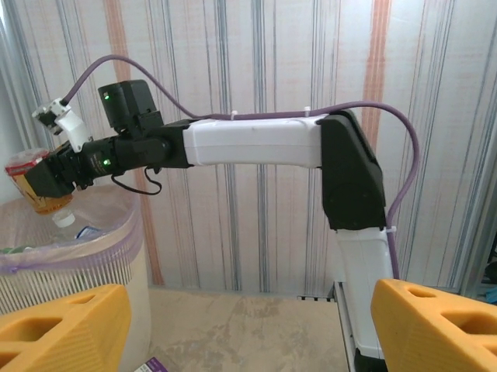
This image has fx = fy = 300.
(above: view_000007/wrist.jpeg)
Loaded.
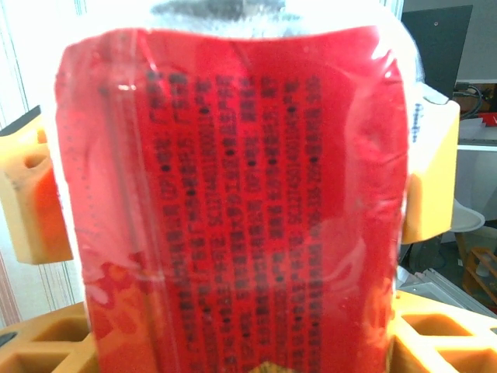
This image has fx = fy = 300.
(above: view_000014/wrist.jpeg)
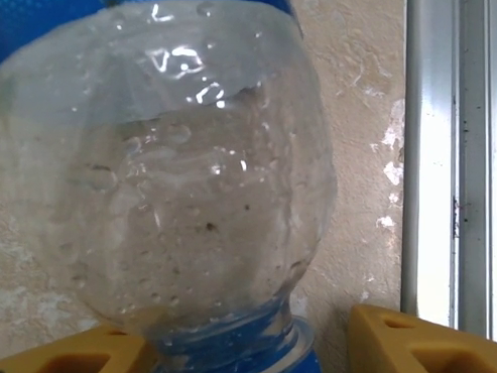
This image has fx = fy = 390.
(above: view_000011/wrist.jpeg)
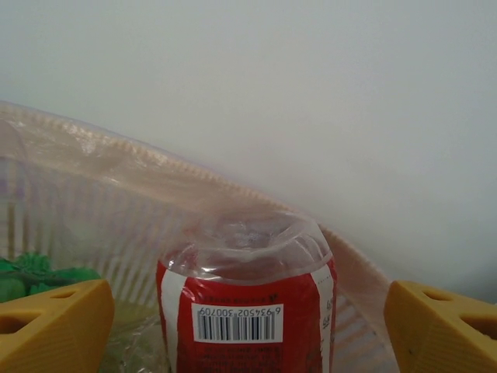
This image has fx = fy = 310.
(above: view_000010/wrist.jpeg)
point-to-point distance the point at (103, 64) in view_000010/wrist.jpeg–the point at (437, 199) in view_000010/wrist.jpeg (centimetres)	38.9
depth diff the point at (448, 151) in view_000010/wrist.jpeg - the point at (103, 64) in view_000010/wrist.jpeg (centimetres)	-8.6
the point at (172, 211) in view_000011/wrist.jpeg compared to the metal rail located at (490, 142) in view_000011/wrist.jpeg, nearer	point at (172, 211) in view_000011/wrist.jpeg
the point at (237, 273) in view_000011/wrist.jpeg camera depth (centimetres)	6.6
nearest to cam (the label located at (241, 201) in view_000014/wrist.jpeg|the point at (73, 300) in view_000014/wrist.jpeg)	label located at (241, 201) in view_000014/wrist.jpeg
